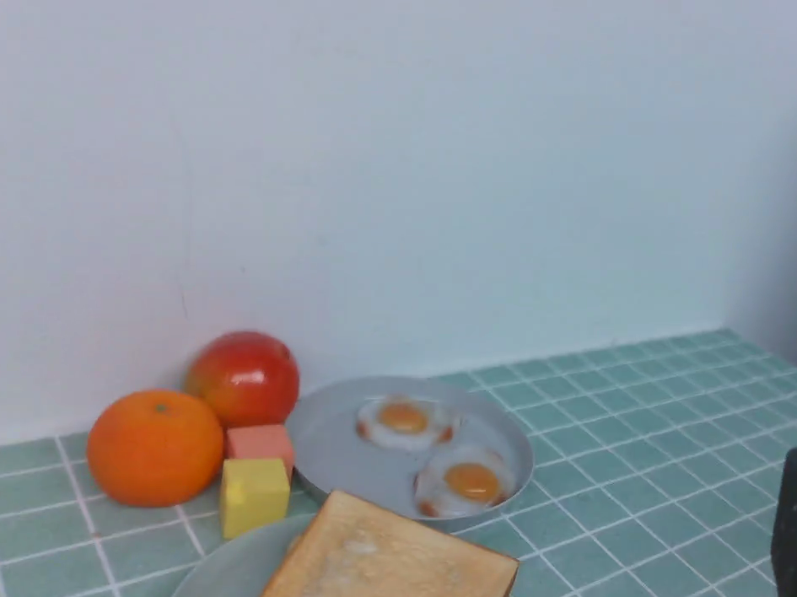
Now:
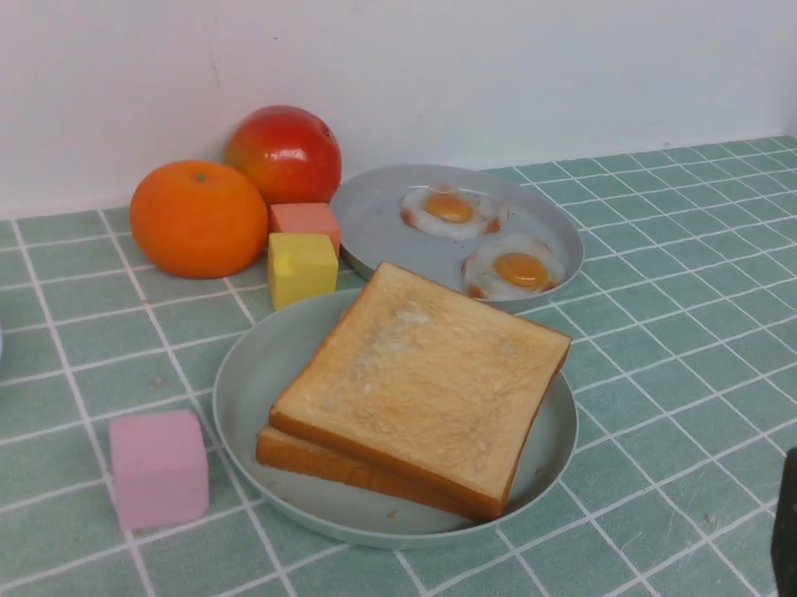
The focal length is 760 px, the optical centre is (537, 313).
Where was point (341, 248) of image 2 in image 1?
[293, 470]
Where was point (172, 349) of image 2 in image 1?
[118, 587]
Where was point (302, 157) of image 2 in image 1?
[261, 380]
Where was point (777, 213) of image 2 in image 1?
[720, 409]
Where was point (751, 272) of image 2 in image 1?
[697, 472]
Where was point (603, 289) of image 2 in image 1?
[553, 497]
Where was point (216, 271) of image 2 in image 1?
[168, 499]
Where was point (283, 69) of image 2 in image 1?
[248, 297]
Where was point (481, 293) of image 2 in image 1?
[432, 510]
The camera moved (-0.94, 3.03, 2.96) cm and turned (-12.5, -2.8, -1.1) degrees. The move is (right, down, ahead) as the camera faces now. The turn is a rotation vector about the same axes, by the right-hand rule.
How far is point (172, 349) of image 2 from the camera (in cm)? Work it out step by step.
Match in image 1: (118, 587)
Lens distortion: small
With the camera's turn undone = (118, 587) rotated by (12.5, 2.8, 1.1) degrees = (181, 399)
Disparity in y = 399 − 349 = 50 px
Pixels from centre = 399 − 313 = 86 px
Depth = (focal length × move down − pixels from centre × move ahead) ÷ disparity = (760 × 3.03 − 86 × 2.96) ÷ 50 = (2302.8 − 254.56) ÷ 50 = 2048.24 ÷ 50 = 41.0 cm
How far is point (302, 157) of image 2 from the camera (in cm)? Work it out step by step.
Match in image 1: (261, 380)
Lens distortion: small
With the camera's turn undone = (261, 380) rotated by (12.5, 2.8, 1.1) degrees = (301, 209)
Disparity in y = 209 − 157 = 52 px
Pixels from centre = 209 − 313 = -104 px
Depth = (focal length × move down − pixels from centre × move ahead) ÷ disparity = (760 × 3.03 − (-104) × 2.96) ÷ 52 = (2302.8 − (-307.84)) ÷ 52 = 2610.64 ÷ 52 = 50.2 cm
